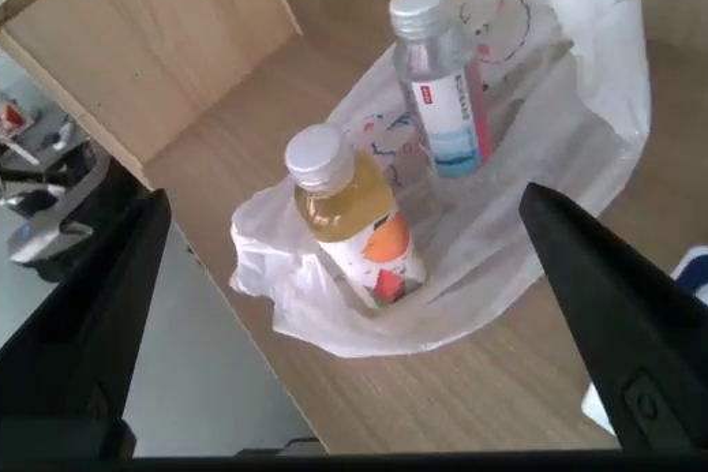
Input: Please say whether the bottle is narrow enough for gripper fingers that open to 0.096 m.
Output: Yes
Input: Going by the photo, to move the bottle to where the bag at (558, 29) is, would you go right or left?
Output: right
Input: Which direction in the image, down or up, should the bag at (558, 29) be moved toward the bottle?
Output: down
